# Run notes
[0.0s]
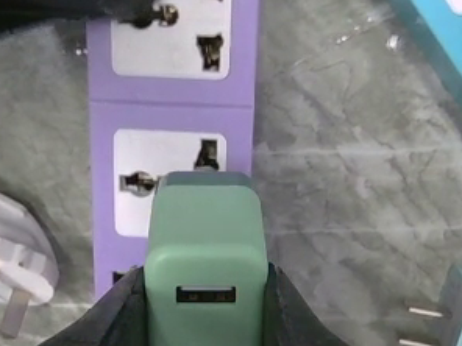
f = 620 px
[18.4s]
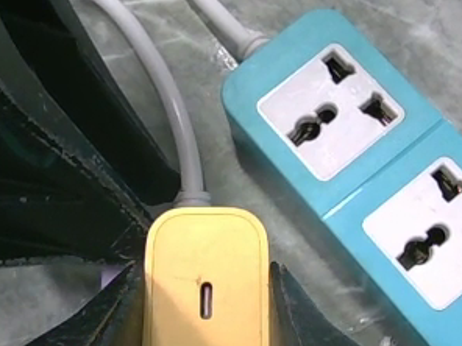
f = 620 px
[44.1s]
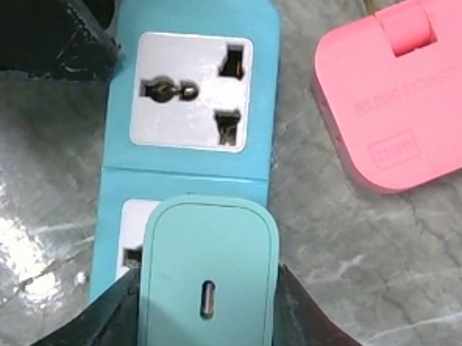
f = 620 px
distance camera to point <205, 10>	0.18 metres
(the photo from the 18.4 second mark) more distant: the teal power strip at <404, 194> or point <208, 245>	the teal power strip at <404, 194>
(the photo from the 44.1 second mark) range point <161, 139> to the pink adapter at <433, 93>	0.08 metres
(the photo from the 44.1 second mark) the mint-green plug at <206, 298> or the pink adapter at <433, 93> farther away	the pink adapter
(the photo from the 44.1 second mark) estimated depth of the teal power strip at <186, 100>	0.18 metres
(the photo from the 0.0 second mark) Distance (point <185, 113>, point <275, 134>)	0.04 metres
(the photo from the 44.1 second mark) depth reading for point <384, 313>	0.20 metres
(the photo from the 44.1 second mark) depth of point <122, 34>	0.18 metres
